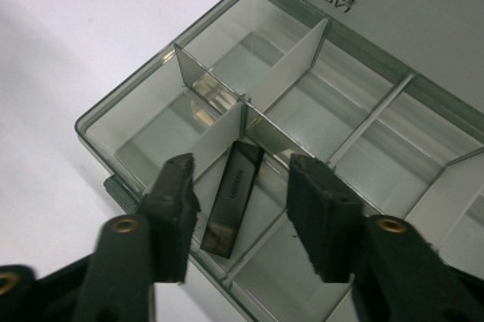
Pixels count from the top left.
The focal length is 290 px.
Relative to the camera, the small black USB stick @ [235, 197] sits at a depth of 15.0 centimetres.
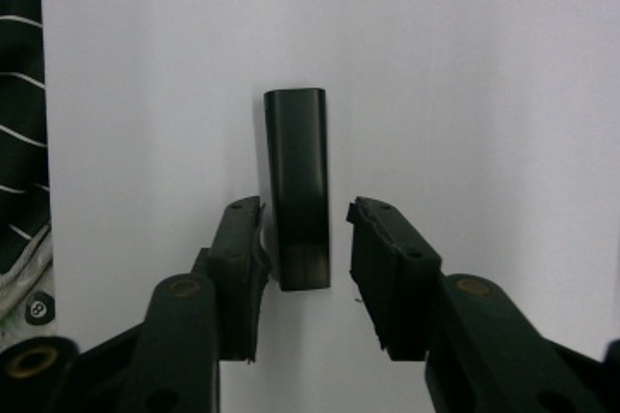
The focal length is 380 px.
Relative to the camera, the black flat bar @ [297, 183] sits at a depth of 11.4 centimetres.
